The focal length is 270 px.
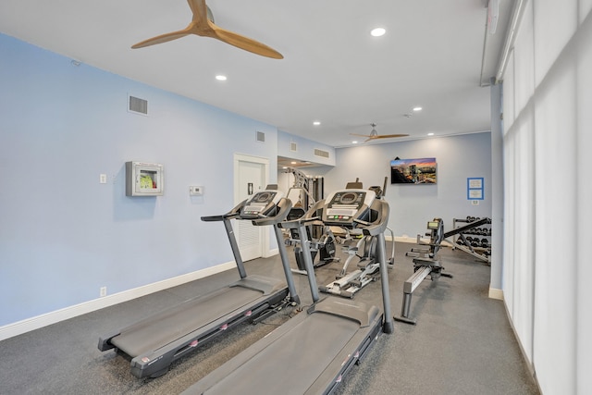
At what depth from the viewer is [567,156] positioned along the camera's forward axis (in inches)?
51.2

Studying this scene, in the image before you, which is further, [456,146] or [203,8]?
[456,146]

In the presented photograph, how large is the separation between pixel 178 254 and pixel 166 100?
2390mm

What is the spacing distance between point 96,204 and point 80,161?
21.5 inches

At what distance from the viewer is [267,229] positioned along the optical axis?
609 centimetres

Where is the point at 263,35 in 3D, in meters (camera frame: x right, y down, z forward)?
(-0.33, -1.62, 2.73)

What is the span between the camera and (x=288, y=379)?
1.79 m

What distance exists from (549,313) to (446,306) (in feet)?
6.76

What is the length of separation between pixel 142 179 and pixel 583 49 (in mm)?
4251

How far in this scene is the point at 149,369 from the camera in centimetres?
204

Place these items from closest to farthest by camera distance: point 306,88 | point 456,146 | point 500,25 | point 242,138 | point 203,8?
point 203,8, point 500,25, point 306,88, point 242,138, point 456,146

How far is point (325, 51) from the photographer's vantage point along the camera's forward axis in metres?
3.01

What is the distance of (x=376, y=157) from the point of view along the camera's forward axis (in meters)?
8.50

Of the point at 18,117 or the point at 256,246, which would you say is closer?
the point at 18,117

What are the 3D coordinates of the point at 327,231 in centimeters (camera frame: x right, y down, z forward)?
(58, 62, 498)

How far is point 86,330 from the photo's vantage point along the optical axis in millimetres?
2857

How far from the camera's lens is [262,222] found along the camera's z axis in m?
3.01

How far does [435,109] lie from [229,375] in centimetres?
534

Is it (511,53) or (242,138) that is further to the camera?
(242,138)

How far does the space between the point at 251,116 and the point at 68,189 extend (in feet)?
10.8

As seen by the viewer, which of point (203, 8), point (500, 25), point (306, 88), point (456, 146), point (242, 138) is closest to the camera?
point (203, 8)

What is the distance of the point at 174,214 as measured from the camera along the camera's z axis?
4.26 m

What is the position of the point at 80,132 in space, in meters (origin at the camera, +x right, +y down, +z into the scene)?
(-2.56, -0.77, 3.24)
